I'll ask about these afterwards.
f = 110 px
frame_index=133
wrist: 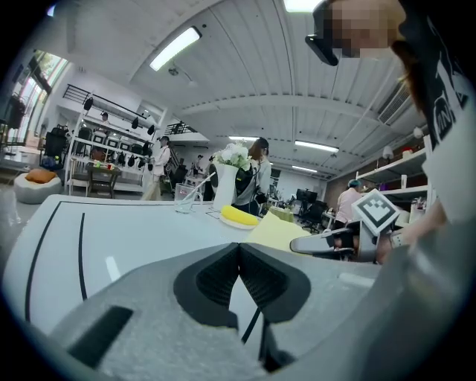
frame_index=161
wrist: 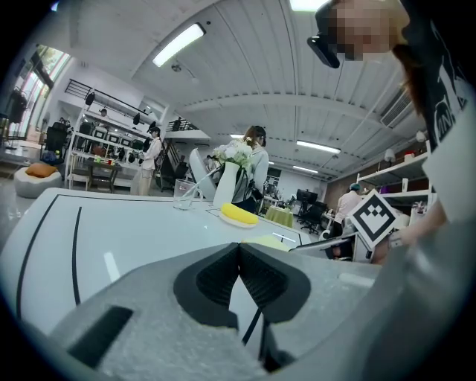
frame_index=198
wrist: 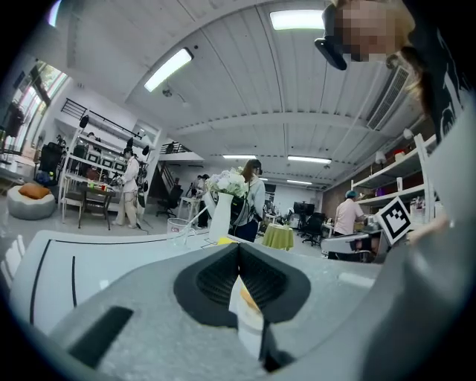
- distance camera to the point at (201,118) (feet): 9
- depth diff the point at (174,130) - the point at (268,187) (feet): -6
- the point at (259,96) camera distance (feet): 6
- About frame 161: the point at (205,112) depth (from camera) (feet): 11
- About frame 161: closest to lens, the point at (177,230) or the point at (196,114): point at (177,230)
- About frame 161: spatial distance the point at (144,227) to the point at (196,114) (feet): 15
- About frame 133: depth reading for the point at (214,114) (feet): 10
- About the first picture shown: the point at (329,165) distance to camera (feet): 14
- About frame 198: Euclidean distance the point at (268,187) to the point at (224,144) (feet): 9
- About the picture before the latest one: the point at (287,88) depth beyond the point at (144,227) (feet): 5
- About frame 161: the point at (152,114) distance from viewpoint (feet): 17
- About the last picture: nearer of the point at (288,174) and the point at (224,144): point at (224,144)
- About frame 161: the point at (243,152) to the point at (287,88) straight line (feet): 7
